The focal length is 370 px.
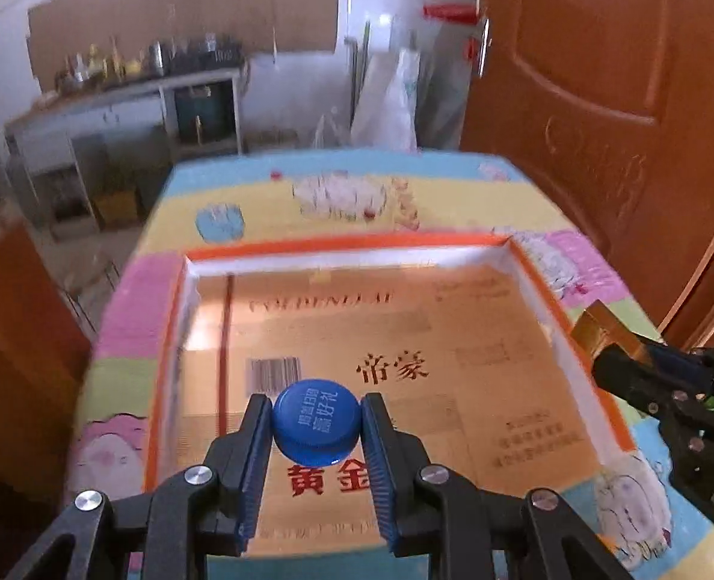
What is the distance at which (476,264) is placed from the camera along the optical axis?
0.34m

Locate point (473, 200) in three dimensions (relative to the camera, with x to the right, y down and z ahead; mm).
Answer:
(153, -117, 453)

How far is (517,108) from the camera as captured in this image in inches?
31.62

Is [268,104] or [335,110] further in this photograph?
[268,104]

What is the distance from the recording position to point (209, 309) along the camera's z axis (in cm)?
26.9

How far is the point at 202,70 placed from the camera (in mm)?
1249

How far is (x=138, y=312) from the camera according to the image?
26.4 cm

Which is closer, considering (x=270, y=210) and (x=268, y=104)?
(x=270, y=210)

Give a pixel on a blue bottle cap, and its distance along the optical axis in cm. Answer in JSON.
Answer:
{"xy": [317, 420], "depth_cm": 10.8}

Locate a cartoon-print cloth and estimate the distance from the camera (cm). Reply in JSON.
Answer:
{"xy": [442, 190], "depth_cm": 46.1}

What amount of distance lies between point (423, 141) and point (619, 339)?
167.4 centimetres

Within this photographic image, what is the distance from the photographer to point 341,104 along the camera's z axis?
1.92 metres

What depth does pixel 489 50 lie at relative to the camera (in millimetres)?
832

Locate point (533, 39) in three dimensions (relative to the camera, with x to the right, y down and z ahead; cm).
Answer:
(43.9, -60.0, 66.0)

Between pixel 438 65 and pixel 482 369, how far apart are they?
66.68 inches

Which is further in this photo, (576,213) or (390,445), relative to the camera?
(576,213)

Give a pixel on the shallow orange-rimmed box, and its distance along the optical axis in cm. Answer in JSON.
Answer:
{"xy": [340, 251], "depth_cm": 30.9}

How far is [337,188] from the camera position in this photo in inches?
17.14

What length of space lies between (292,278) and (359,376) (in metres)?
0.11

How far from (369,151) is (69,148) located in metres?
1.61
